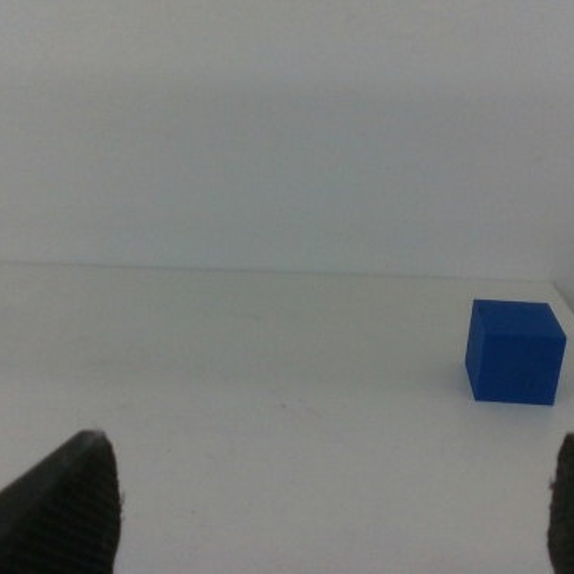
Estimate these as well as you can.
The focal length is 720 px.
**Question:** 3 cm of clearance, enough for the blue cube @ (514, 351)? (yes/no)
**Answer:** No

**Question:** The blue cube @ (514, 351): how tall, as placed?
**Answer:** ~5.2 cm

